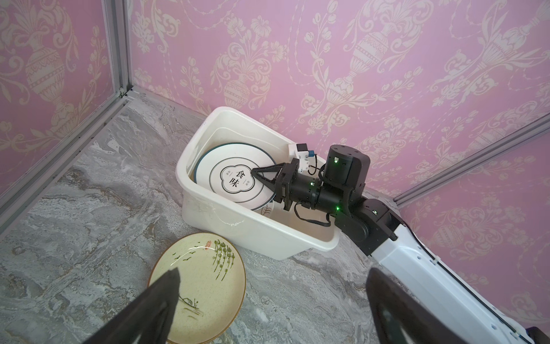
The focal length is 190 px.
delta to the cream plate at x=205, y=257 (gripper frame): left: 14.2 cm, down: 25.9 cm and forward: 23.4 cm
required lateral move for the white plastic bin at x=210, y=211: left
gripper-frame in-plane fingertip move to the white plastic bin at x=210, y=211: left: 11.3 cm and down: 14.4 cm
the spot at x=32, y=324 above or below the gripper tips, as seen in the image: below
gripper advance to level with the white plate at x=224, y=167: 33.1 cm
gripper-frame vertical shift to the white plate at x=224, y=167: down: 10.6 cm
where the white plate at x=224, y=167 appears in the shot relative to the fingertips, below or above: above
